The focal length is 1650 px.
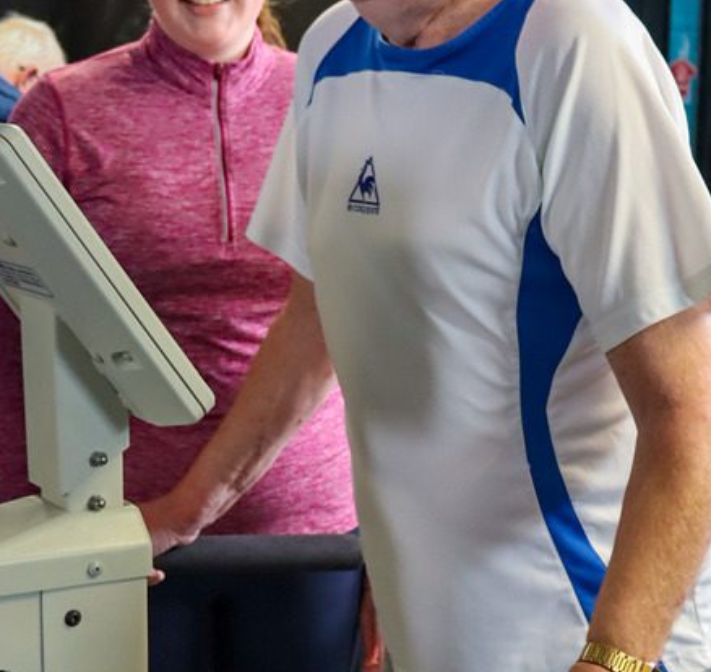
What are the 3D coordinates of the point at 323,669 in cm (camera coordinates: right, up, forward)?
(-4, -41, 203)

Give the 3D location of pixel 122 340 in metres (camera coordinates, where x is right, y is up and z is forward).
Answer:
(-0.18, 0.00, 1.29)

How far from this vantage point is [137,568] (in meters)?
1.37

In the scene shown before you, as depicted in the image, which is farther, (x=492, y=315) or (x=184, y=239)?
(x=184, y=239)

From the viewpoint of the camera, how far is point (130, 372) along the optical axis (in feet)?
4.32

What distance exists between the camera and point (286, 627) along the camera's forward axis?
2.00 m

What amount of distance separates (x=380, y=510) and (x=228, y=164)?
2.11 feet

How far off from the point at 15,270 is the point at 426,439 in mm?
411

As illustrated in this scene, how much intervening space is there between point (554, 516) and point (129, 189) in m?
0.80

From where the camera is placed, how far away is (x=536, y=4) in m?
1.44

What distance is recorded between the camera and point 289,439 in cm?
187

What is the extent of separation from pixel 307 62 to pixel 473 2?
273 millimetres

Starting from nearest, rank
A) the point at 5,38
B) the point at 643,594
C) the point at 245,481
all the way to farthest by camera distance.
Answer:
1. the point at 643,594
2. the point at 245,481
3. the point at 5,38

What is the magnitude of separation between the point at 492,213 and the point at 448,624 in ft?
1.28

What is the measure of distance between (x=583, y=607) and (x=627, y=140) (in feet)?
1.42

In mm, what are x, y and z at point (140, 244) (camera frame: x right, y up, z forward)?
(-265, 113, 2032)

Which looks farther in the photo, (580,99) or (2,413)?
(2,413)

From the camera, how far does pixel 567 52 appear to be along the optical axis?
1.39 m

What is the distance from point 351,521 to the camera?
84.3 inches

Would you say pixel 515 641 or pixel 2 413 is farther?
pixel 2 413

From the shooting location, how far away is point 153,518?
69.8 inches

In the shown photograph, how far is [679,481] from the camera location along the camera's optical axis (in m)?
1.34

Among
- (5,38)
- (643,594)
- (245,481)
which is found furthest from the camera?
(5,38)
